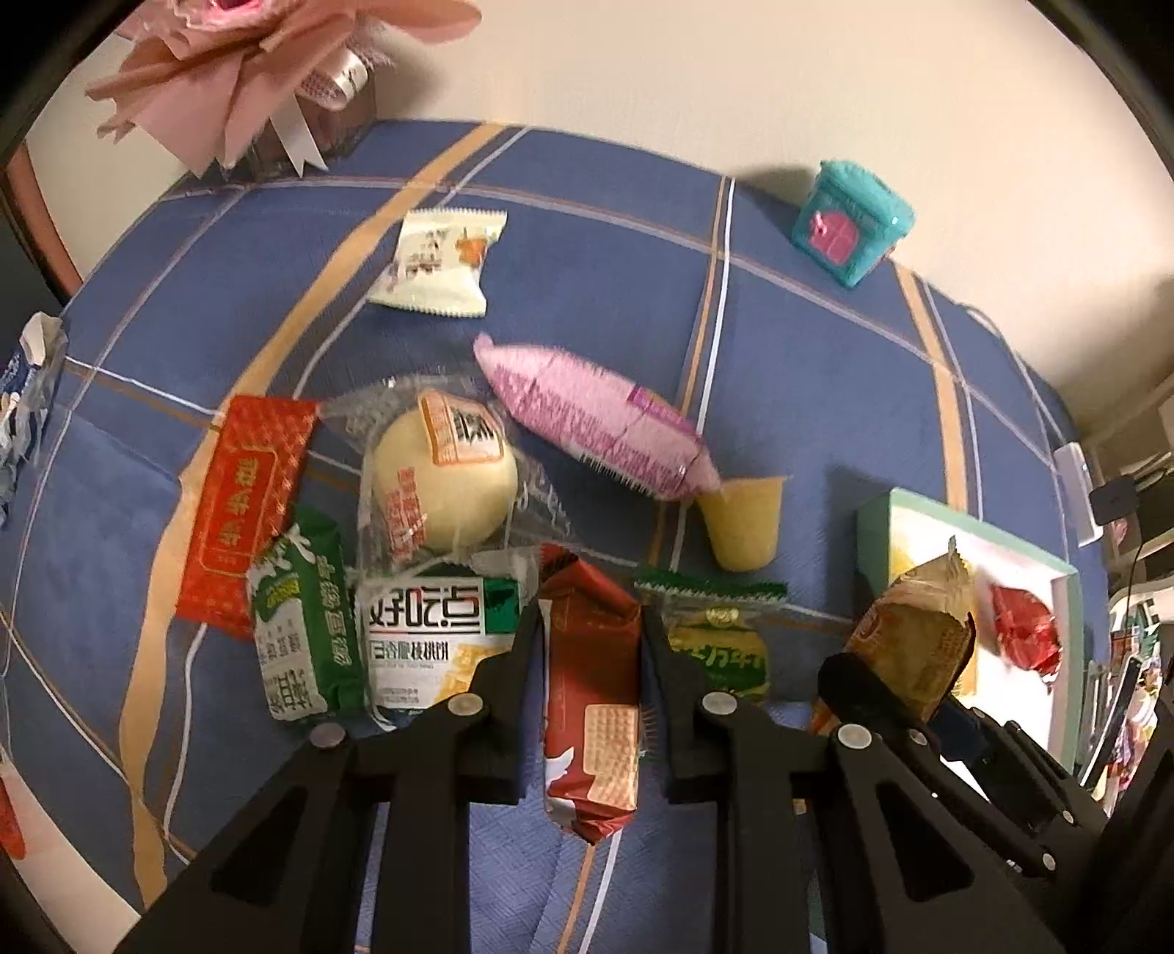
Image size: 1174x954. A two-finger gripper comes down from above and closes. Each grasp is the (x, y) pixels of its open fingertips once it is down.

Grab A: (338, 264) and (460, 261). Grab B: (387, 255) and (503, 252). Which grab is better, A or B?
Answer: B

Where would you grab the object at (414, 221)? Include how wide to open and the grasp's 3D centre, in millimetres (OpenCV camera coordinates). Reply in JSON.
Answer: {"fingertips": [[380, 262], [503, 264]], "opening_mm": 75, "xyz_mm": [-84, -140, 224]}

